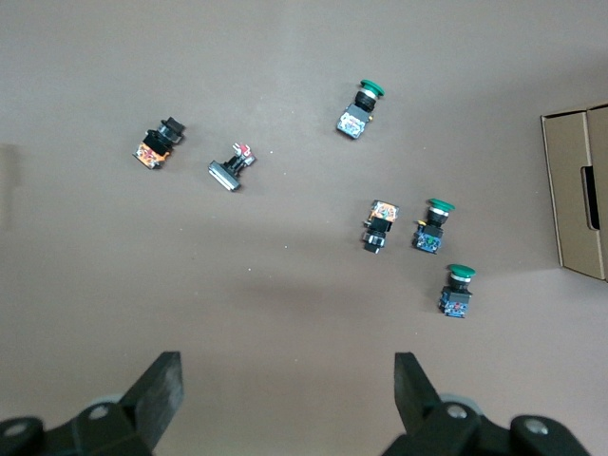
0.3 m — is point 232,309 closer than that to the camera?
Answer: no
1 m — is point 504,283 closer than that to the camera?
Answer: yes
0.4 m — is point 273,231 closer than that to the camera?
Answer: no
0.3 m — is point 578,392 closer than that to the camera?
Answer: no
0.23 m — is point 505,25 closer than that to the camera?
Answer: no
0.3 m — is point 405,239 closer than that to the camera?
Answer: no
